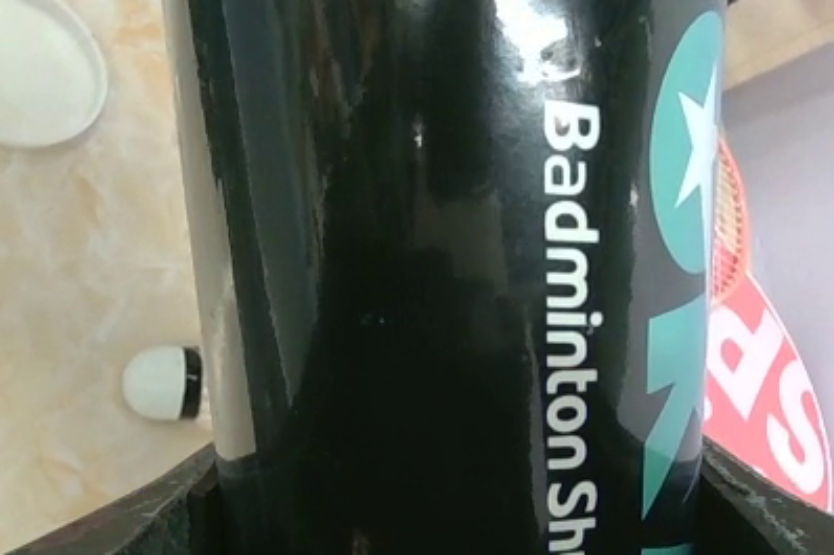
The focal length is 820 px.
Scanning this photo from top to bottom, which do you reach first, the white round lid or the shuttlecock?
The white round lid.
Hauling the white round lid over to the shuttlecock, which side of the white round lid is the trailing side, right or left?
Left.
To shrink the gap between the white round lid and the shuttlecock, which way in the picture should the white round lid be slid, left or right?
Right.
